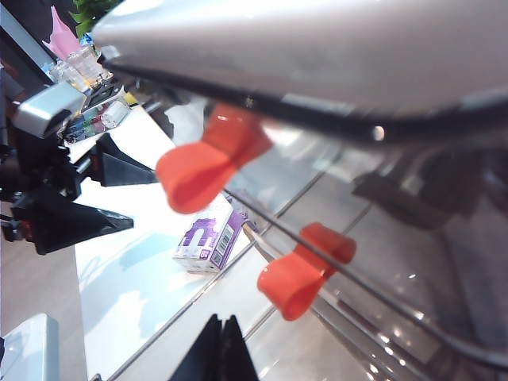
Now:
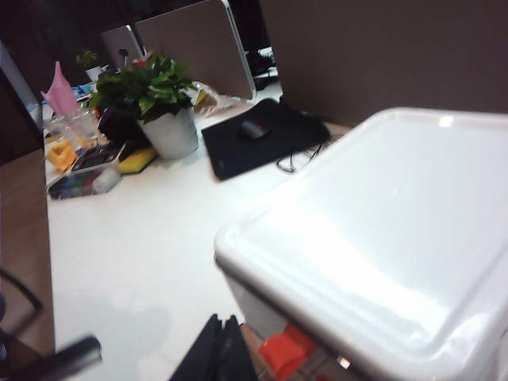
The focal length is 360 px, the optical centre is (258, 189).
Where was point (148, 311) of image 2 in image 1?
[165, 232]
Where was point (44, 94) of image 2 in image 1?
[48, 44]
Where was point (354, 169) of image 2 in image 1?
out of view
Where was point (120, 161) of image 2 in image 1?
[126, 91]
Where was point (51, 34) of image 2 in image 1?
out of view
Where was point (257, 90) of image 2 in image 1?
out of view
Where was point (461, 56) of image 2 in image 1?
out of view
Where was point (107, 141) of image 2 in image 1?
[111, 75]
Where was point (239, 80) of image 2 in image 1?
out of view
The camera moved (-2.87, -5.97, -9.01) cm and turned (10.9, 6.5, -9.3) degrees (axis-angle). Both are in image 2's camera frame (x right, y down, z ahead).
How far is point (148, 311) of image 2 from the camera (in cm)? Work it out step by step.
Match in image 1: (165, 232)
Lens distortion: small
With the camera's turn undone = (165, 232) rotated by (-10.9, -6.5, 9.3) degrees = (103, 286)
Disparity in x = 103 − 148 = -45 px
Pixels from centre = 103 − 258 = -155 px
Depth = (focal length × move right − pixels from centre × move ahead) ÷ disparity = (360 × (-2.87) − (-155) × (-9.01)) ÷ (-45) = (-1033.2 − 1396.55) ÷ (-45) = -2429.75 ÷ (-45) = 54.0 cm
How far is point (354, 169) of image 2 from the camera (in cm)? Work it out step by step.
Match in image 1: out of view, so can't triangulate
Depth ≈ 21.3 cm
